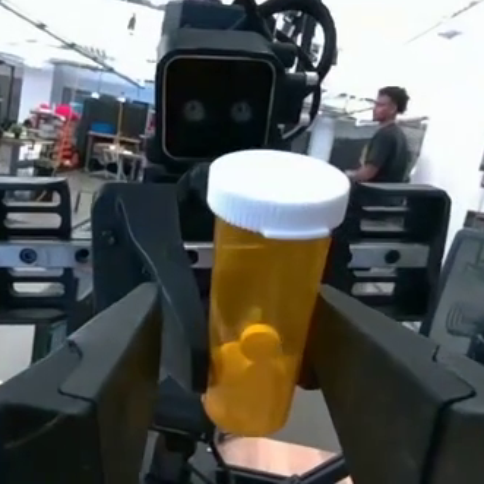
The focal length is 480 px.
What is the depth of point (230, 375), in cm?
9.9
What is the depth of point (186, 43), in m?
0.192
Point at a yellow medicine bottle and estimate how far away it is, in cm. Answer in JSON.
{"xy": [277, 190], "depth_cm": 8.2}
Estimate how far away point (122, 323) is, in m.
0.082
